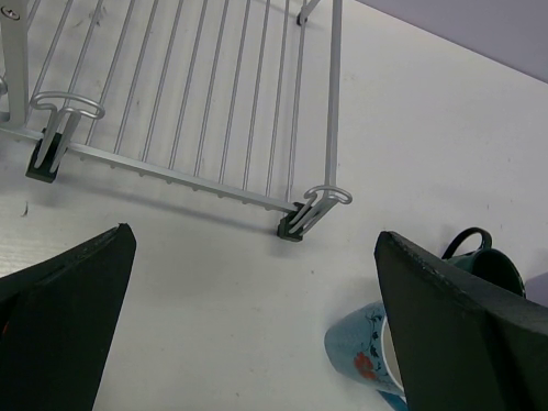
distance camera to point (292, 274) (inches)	18
point (469, 242) minus point (332, 155) depth (inches)	8
point (183, 375)-point (467, 148) closer to camera	point (183, 375)
point (414, 26) camera depth (inches)	27
